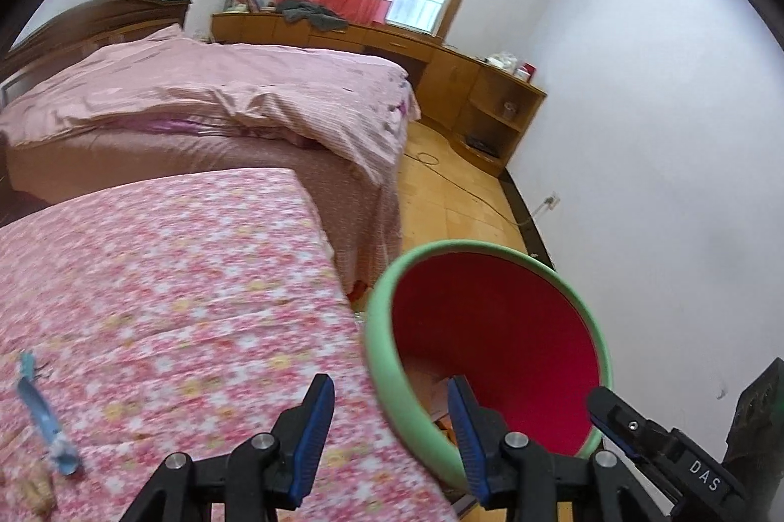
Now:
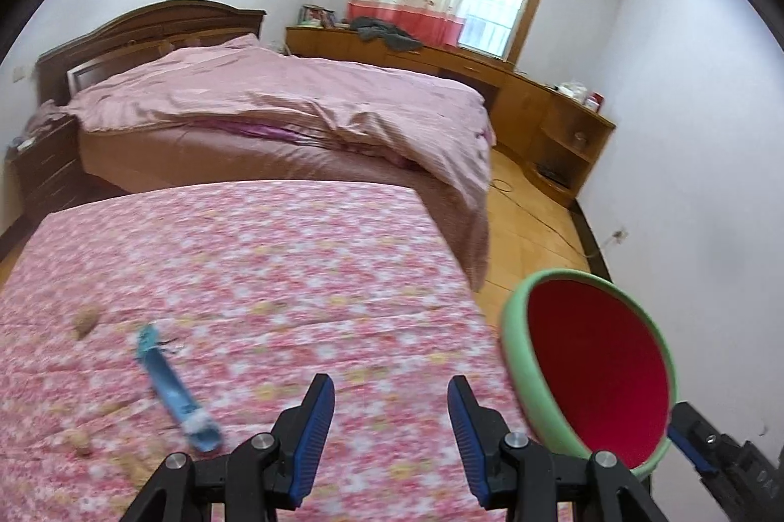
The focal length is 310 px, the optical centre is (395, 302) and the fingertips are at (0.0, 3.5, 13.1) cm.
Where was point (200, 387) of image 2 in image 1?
[64, 410]
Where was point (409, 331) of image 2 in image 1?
[248, 332]
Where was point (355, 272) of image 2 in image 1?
[203, 271]
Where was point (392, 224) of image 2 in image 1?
[255, 211]
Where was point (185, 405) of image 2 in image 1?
[55, 429]
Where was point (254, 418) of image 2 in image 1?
[103, 439]
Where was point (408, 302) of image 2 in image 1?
[254, 299]
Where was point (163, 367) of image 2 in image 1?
[34, 393]
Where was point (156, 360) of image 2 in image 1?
[28, 388]
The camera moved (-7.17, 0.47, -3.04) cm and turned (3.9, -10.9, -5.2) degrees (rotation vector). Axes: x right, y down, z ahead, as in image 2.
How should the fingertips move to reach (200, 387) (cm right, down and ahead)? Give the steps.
Same point in image 1: (64, 410)
Lens distortion: too large to triangulate
Estimated depth ≈ 16.5 cm
Right of the camera ≈ -12.5 cm
Down from the camera ≈ 5.5 cm
Offset = (right, down, depth) − fingertips = (-12.5, 5.5, 16.5) − (0.0, 3.5, 13.1) = (-12.5, 2.0, 3.4) cm
Would the fingertips close on that exact spot? no
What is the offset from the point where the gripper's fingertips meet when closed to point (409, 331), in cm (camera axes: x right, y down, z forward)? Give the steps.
Same point in image 1: (248, 332)
Lens distortion: too large to triangulate
Estimated depth ≈ 23.3 cm
Right of the camera = (x − centre x) × depth ÷ focal length = (409 − 395) × 23.3 ÷ 310 = 1.1 cm
Down from the camera = (y − centre y) × depth ÷ focal length = (331 − 302) × 23.3 ÷ 310 = 2.2 cm
Offset = (right, down, depth) − fingertips = (1.1, 2.2, 23.3) − (0.0, 3.5, 13.1) = (1.1, -1.3, 10.2) cm
Would the fingertips close on that exact spot? no
